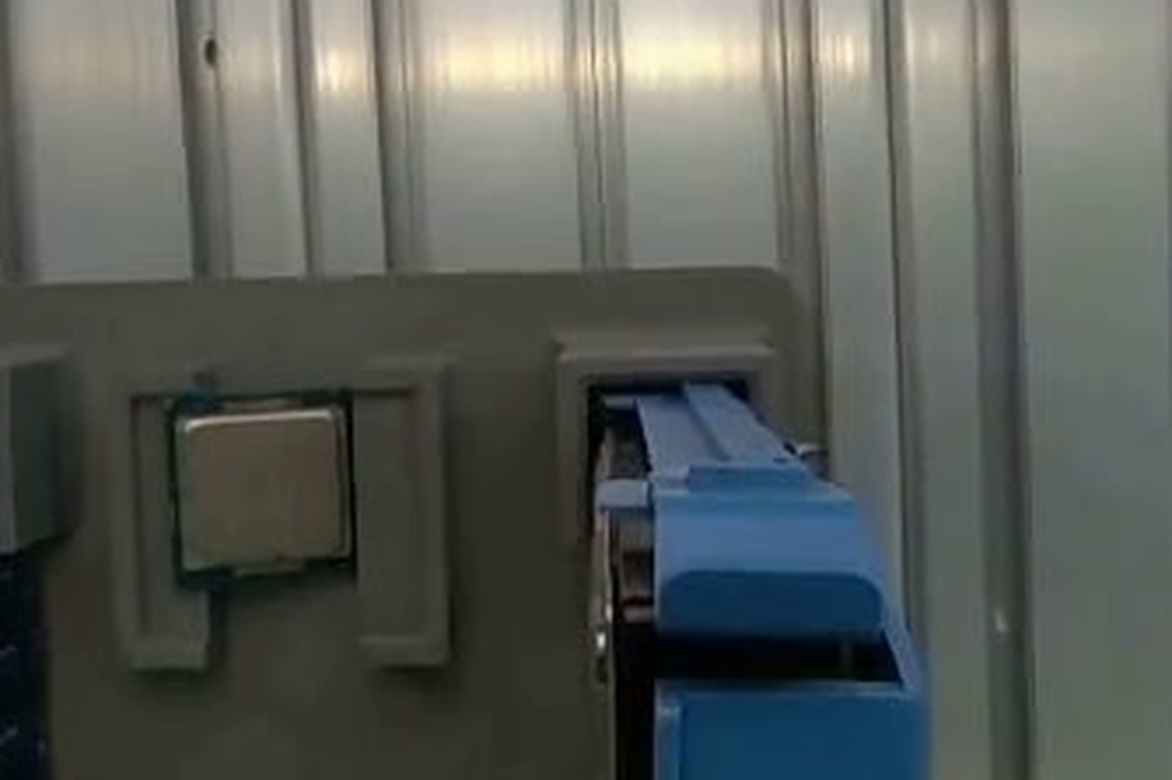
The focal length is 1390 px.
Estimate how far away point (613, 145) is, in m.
0.284
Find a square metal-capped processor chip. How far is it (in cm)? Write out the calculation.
Location: (264, 498)
Opposite edges: (177, 492), (348, 484)
Apparent size = √((348 − 177)² + (492 − 484)²) = 171 px
Actual size ≈ 3.3 cm
Distance = focal length × actual size / apparent size = 1390 × 3.3 / 171 = 26.8 cm
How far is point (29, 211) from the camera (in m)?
0.285
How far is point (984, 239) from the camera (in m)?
0.285
